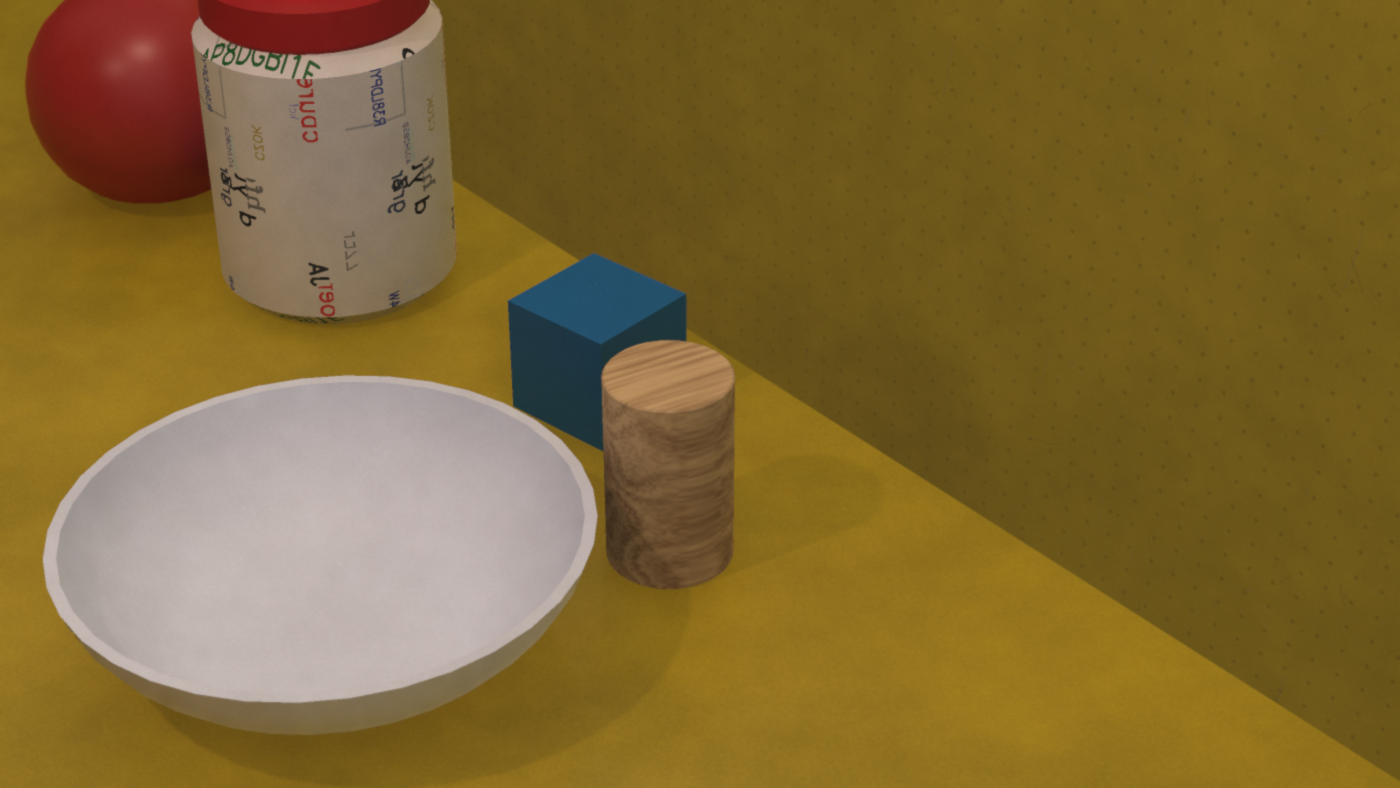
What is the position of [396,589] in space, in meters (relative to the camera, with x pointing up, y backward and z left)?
(-0.048, -0.582, 0.075)

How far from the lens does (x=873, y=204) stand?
3.459ft

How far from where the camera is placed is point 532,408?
652 mm

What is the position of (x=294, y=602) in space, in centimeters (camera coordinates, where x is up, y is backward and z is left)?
(-5.1, -57.8, 9.9)

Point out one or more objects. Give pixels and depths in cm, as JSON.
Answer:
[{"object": "cylinder", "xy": [669, 463], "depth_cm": 56.7}]

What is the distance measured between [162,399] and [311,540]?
0.089 meters

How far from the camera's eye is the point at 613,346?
2.051 feet

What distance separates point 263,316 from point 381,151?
0.070m

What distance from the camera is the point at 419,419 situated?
60.7cm

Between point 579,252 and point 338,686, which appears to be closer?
point 338,686

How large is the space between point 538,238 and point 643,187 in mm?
461

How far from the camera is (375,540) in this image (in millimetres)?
599

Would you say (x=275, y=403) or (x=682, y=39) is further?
(x=682, y=39)

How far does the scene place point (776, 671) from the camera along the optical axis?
56.2 centimetres

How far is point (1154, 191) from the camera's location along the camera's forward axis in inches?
36.05

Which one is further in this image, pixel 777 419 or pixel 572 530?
pixel 777 419

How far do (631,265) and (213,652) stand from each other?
2.247 feet

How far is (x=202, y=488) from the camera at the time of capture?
0.596m
